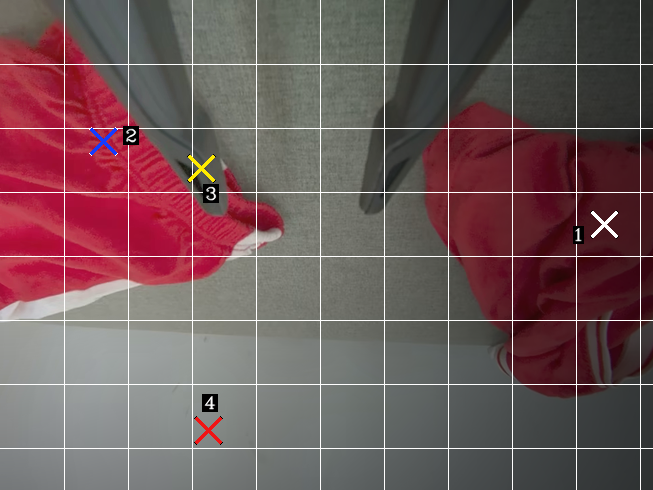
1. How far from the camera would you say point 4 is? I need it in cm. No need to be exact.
52 centimeters.
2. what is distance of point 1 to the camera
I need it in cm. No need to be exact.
13 centimeters.
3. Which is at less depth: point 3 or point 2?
Point 3.
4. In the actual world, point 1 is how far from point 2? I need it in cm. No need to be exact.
20 centimeters.
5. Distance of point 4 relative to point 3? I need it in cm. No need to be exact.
56 centimeters.
